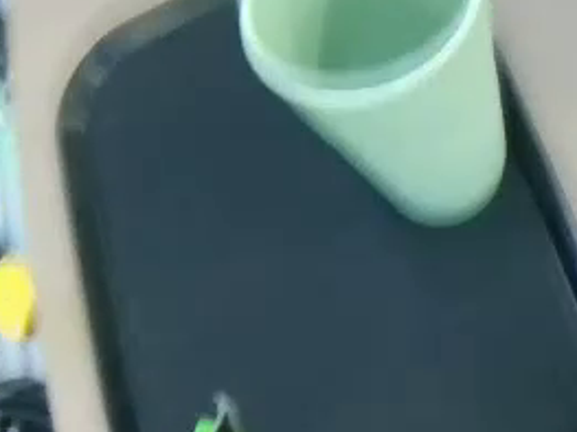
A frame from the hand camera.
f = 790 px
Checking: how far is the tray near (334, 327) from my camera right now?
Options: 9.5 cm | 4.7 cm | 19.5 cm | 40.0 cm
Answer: 40.0 cm
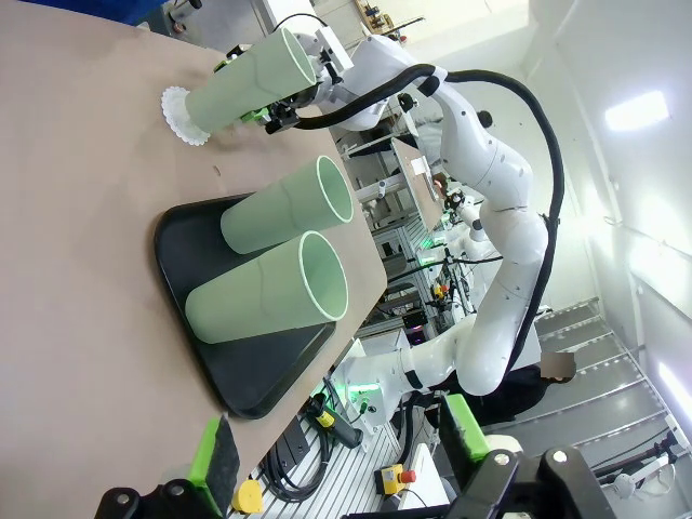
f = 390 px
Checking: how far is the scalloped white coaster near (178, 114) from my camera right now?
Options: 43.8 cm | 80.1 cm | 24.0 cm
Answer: 43.8 cm
